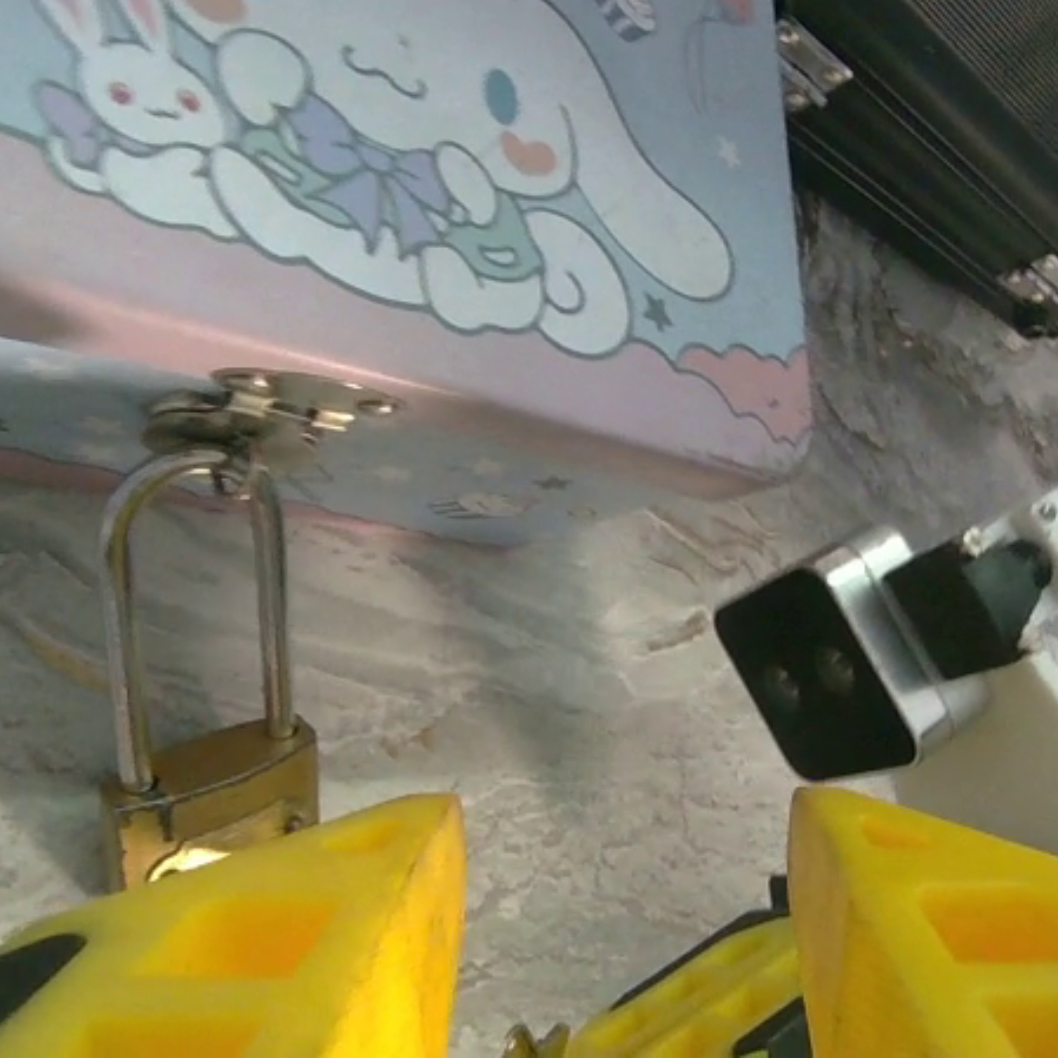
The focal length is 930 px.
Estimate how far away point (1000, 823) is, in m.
0.164
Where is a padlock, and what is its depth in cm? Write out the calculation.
Location: (208, 797)
Edges: (110, 669), (289, 667)
Size in pixels = √((289 - 110)² + (669 - 667)²) = 179 px
Physical size ≈ 2.4 cm
Depth = focal length × physical size / size in pixels = 930 × 2.4 / 179 = 12.5 cm
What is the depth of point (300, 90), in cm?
10.3
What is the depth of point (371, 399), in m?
0.108
